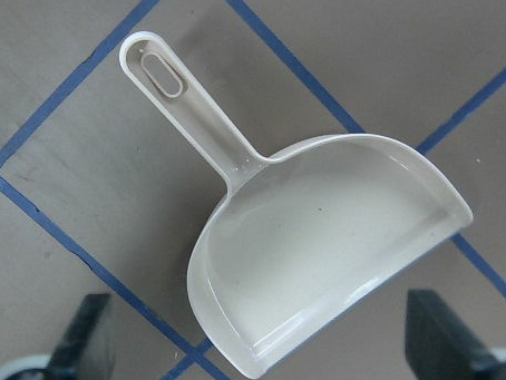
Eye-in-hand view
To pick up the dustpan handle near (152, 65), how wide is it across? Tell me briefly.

3.6 cm wide.

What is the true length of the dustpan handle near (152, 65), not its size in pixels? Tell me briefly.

Maybe 14.1 cm.

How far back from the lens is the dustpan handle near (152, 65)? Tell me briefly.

Maybe 40.7 cm.

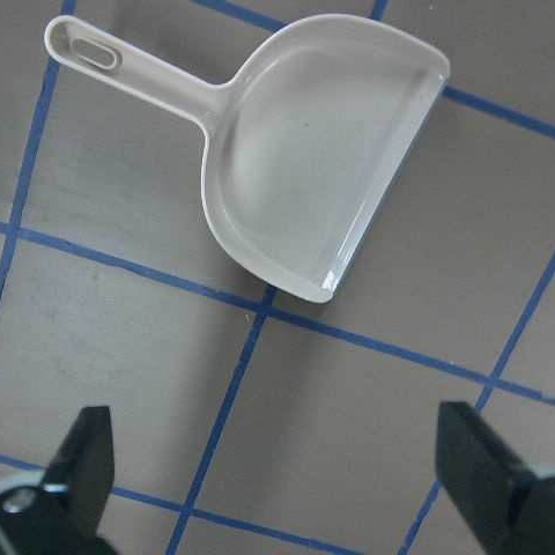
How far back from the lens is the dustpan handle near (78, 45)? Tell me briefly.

Maybe 40.5 cm.

